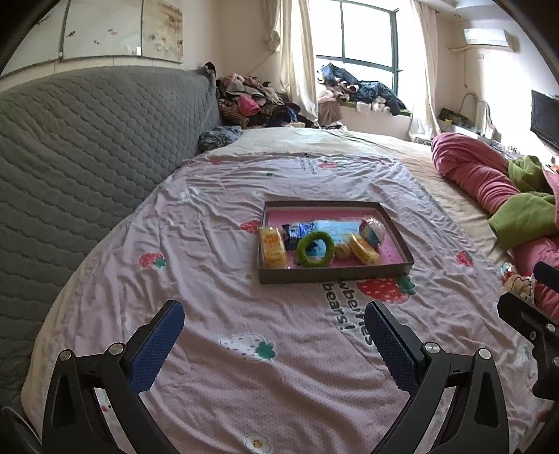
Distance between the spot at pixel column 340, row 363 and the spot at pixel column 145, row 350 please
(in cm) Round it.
Around 26 centimetres
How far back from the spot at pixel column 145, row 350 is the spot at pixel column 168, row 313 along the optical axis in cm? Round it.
Around 3 centimetres
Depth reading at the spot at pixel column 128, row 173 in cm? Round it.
Around 61 centimetres
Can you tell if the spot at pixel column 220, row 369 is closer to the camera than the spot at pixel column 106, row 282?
Yes
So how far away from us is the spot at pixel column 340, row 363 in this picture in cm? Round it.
Around 25 centimetres
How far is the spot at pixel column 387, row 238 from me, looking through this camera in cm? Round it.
Around 45 centimetres
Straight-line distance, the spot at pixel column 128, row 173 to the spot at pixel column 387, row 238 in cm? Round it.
Around 84 centimetres
